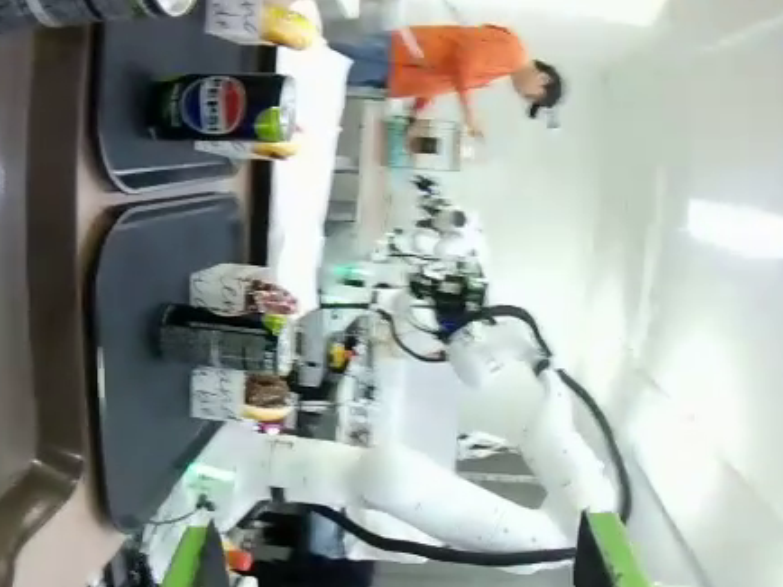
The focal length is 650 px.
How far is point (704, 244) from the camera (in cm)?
244.9
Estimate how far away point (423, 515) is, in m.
0.97
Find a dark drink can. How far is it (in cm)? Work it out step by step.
Pixel: (255, 342)
Endpoints: (222, 367), (227, 318)
Span in pixels = √((227 − 222)² + (367 − 318)²) = 49 px
True span ≈ 4.3 cm
Depth = focal length × true span / span in pixels = 650 × 4.3 / 49 = 57.0 cm
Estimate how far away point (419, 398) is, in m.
2.40
